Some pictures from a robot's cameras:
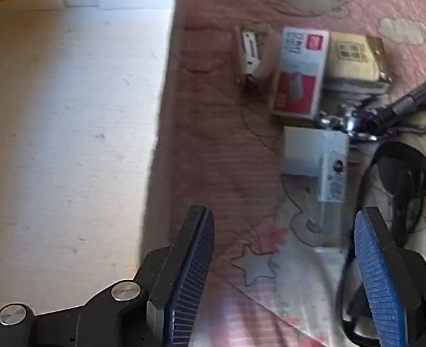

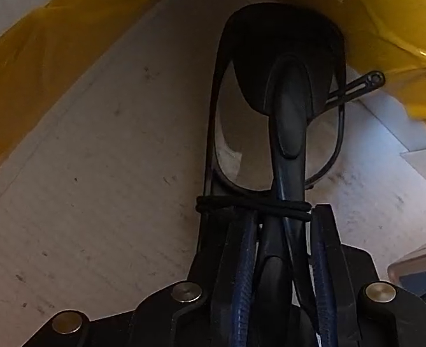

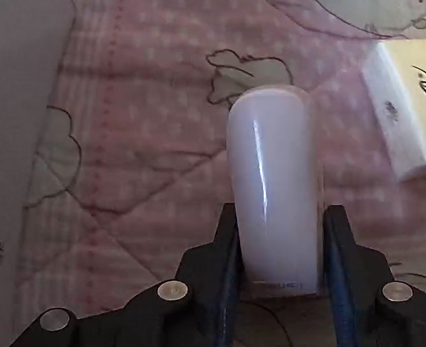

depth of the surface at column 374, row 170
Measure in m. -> About 0.140 metres
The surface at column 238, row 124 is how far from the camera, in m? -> About 0.098 metres
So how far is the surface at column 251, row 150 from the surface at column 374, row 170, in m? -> About 0.067 metres
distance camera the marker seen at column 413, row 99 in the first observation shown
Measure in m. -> About 0.283 metres
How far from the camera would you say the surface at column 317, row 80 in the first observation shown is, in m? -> About 0.275 metres
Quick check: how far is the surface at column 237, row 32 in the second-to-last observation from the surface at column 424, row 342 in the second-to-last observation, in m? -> About 0.110 metres
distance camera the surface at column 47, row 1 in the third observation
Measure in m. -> About 0.128 metres
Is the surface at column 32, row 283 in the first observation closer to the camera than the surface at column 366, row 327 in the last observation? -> No
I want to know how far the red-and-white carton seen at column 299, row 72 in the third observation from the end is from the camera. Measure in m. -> About 0.281 metres
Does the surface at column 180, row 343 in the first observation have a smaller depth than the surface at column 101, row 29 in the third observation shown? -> Yes
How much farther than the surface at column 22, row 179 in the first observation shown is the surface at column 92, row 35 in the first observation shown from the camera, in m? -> About 0.067 metres
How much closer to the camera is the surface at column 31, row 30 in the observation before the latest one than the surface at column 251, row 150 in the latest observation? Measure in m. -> 0.028 metres
